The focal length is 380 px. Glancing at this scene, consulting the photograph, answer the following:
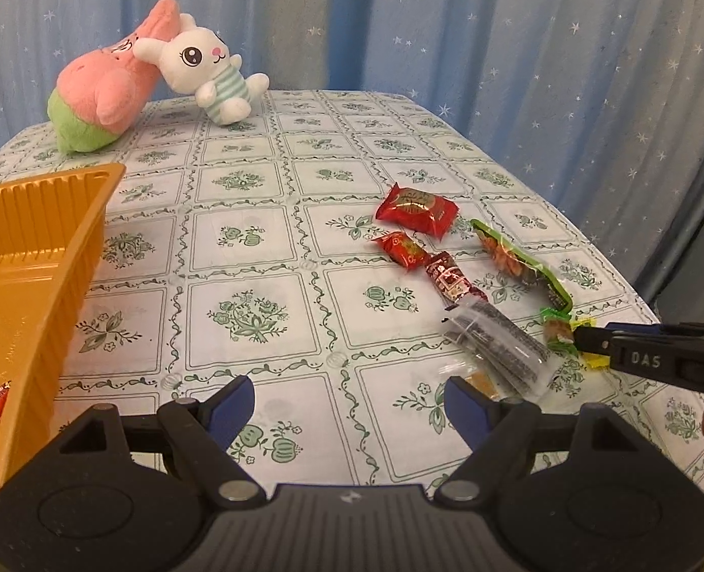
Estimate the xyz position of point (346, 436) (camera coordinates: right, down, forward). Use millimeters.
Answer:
(-3, 80, 191)

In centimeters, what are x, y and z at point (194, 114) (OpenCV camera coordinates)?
(-24.6, -26.9, 51.3)

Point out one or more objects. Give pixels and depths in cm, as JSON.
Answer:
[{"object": "counter", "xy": [259, 254], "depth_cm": 28.9}]

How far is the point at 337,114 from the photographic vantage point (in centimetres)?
55.1

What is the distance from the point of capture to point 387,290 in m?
0.28

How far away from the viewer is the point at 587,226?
3.409 feet

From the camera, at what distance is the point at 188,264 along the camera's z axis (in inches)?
10.73

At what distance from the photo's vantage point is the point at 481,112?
0.78m

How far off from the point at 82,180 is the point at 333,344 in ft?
0.79

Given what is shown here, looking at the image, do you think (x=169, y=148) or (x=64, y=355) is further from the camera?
(x=169, y=148)

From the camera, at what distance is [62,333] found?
0.18 m

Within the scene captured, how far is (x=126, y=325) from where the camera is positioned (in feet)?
0.73

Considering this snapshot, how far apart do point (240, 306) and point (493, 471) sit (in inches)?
8.32

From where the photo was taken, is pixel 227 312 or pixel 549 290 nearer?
pixel 227 312

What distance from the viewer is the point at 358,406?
0.20m

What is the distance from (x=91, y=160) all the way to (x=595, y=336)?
1.837 feet

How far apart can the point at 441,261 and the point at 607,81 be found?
876 mm

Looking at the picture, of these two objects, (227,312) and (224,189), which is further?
(224,189)
